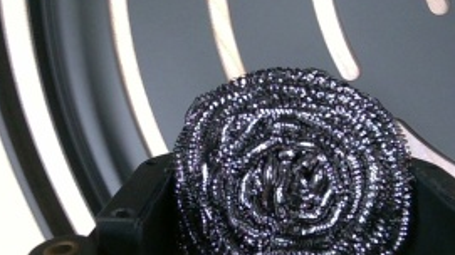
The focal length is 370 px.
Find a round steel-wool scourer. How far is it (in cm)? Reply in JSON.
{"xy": [292, 160], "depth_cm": 6.7}
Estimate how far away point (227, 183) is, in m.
0.069
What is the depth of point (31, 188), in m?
0.150
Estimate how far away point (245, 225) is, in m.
0.069
